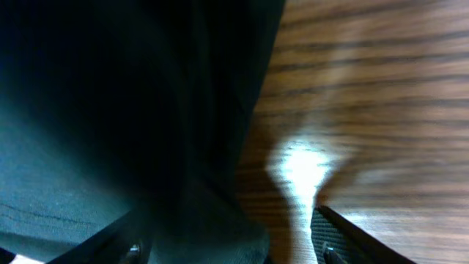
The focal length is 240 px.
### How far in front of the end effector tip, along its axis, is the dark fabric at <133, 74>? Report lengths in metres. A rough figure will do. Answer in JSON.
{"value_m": 0.01}

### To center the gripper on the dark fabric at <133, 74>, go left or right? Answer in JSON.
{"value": "left"}

